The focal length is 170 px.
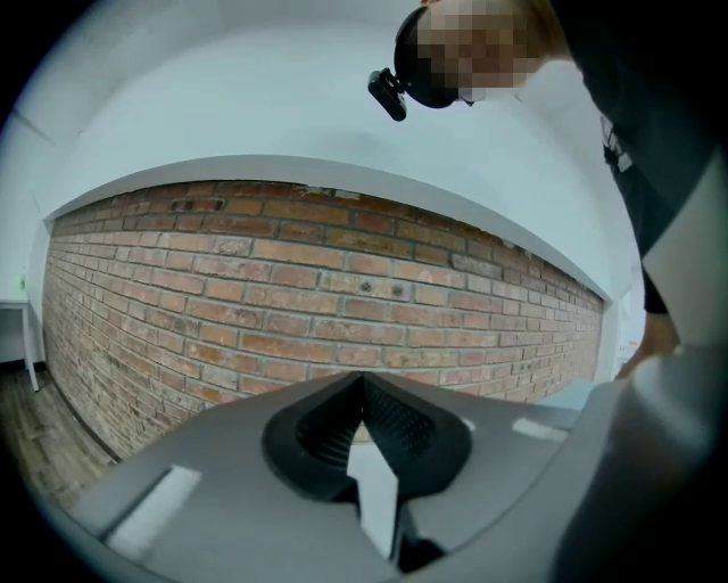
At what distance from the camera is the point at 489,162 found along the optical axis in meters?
0.362

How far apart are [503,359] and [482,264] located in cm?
34.8

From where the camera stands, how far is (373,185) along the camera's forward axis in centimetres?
34.4

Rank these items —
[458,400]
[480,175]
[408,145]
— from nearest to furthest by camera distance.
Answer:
1. [458,400]
2. [408,145]
3. [480,175]

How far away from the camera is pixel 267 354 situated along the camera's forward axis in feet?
1.191

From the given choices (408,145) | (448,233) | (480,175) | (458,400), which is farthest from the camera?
(448,233)

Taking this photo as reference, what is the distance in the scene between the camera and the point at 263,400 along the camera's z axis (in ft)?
0.197

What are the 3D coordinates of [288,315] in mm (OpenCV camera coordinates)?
(-176, 58, 379)

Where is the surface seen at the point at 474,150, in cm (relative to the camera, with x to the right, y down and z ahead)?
(31.2, -39.6, 35.4)

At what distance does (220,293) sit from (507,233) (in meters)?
0.824

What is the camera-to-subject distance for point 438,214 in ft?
1.531

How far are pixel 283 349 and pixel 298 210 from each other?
13.52 inches

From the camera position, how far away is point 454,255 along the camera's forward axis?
18.48 inches

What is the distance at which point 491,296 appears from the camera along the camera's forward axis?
492 millimetres

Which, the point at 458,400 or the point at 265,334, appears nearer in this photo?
the point at 458,400

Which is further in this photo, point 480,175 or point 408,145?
point 480,175

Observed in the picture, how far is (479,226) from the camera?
1.417 ft

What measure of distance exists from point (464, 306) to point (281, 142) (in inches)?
24.10

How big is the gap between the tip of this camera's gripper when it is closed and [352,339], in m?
0.301

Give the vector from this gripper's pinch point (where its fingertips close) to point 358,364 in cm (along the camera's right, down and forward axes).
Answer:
(-2.1, 12.8, 29.1)

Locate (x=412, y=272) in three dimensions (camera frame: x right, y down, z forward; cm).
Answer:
(12.7, -4.8, 44.1)

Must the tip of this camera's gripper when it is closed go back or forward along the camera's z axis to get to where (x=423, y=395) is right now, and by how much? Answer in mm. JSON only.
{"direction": "back", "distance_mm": 42}

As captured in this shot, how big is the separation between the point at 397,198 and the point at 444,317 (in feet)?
1.103

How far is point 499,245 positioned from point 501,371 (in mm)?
455

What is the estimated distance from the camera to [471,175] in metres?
0.338

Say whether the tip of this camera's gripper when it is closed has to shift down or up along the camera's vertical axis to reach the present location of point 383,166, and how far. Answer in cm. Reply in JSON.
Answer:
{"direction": "up", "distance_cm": 29.9}

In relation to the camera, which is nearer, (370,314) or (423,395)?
(423,395)
